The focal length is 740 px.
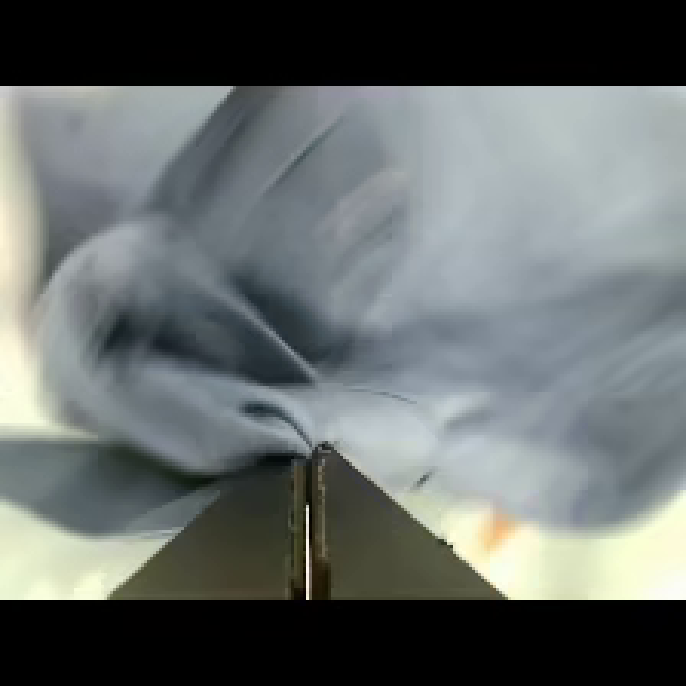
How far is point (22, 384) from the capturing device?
271mm

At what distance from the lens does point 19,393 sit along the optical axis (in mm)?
271

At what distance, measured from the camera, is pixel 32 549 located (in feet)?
0.955
